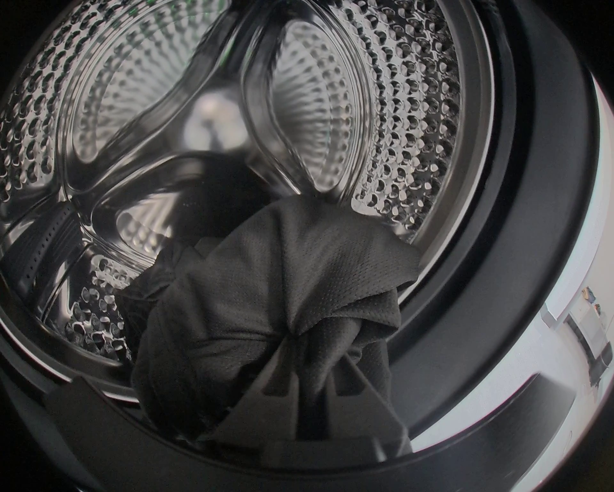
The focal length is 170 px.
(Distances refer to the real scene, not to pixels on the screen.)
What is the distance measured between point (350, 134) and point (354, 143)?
17 millimetres

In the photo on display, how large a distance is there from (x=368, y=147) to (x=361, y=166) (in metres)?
0.035

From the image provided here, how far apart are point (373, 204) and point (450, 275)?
0.204 m

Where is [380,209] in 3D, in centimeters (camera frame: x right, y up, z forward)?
(11.9, 5.9, 25.1)

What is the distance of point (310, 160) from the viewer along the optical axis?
0.253m

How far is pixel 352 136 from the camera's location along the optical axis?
0.253 meters

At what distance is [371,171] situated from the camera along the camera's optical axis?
10.04 inches

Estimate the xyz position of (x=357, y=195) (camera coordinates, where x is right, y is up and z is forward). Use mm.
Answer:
(93, 92, 289)

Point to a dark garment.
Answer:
(275,281)

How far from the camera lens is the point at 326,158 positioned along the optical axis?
10.54 inches

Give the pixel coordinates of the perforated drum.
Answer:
[384, 116]

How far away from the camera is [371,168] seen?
0.253 metres

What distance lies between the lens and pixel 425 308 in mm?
86

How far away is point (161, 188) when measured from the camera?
0.172 meters

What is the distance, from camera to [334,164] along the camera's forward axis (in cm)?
27.9

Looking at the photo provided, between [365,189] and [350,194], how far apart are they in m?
0.033
